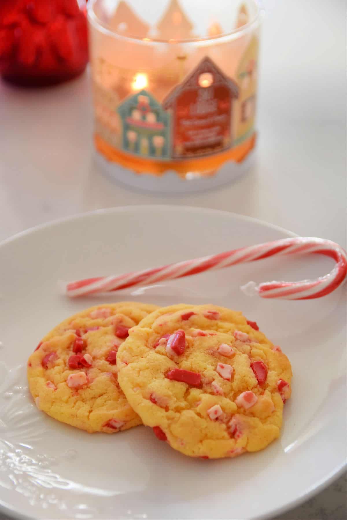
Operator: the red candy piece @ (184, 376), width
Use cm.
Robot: 0.5 cm
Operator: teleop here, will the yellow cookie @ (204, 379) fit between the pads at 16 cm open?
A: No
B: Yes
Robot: B
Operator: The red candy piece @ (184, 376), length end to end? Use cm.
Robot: 1.4 cm
